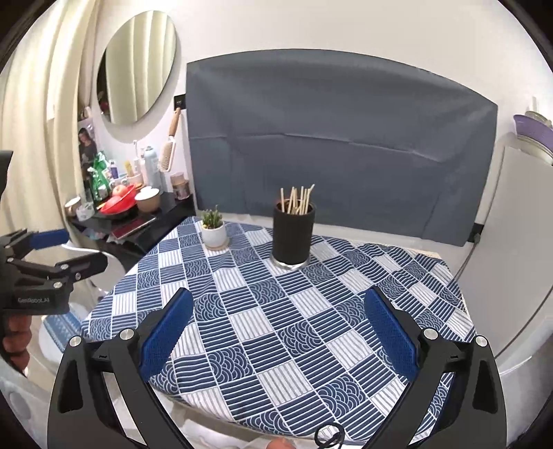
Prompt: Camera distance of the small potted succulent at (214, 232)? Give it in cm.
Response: 60.3

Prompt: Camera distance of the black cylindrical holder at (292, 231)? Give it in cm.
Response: 53.4

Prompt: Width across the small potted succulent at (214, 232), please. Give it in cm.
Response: 6.9

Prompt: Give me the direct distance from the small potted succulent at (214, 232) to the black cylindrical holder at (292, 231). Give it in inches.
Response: 9.2

